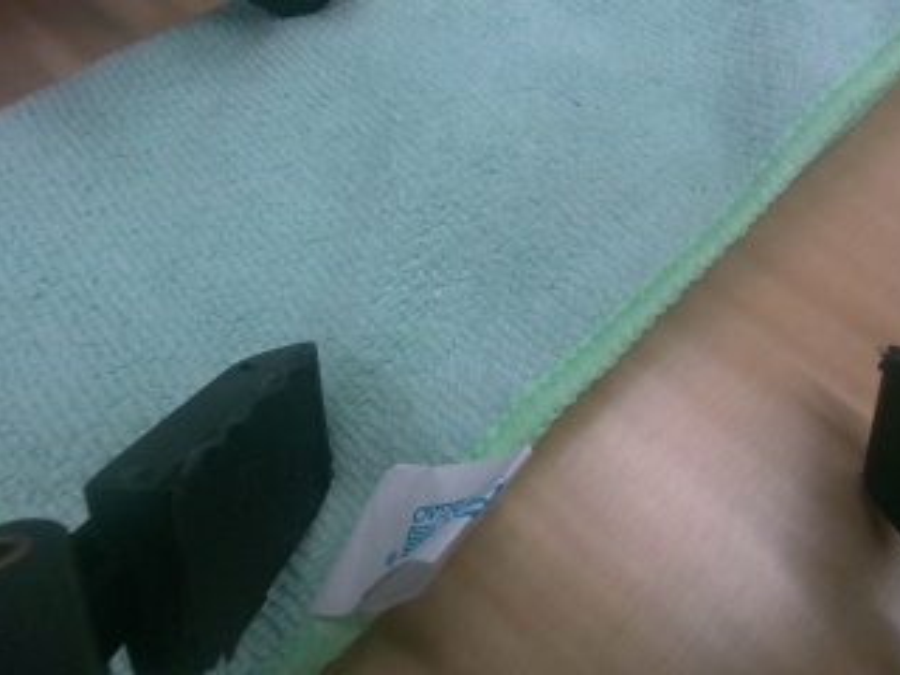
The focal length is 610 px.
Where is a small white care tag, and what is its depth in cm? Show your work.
Position in the image: (428, 499)
Edge pixels: (375, 495), (448, 552)
Apparent size = √((448 - 375)² + (552 - 495)²) = 93 px
Real size ≈ 1.3 cm
Depth = focal length × real size / apparent size = 610 × 1.3 / 93 = 8.5 cm
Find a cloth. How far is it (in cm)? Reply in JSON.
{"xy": [431, 187], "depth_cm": 10.5}
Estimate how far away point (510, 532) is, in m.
0.096
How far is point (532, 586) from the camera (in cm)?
9.2
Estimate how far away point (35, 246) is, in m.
0.101
